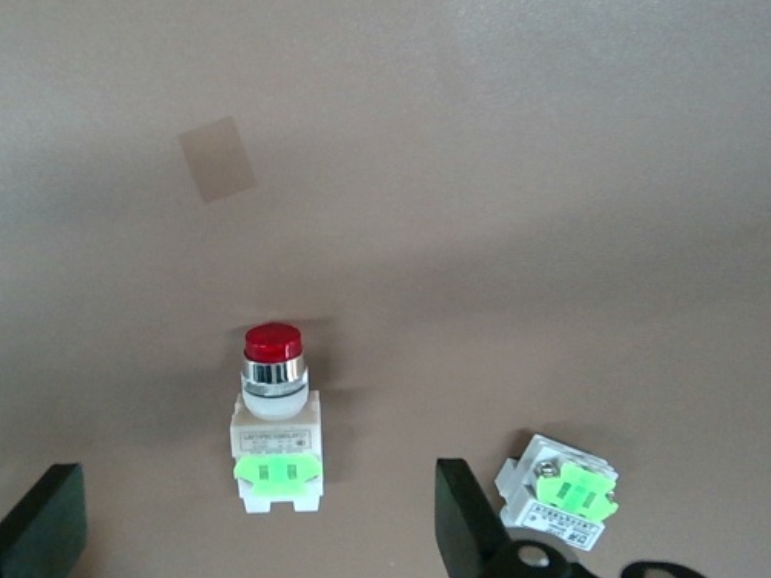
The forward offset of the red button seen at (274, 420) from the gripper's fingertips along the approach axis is 0.078 m.
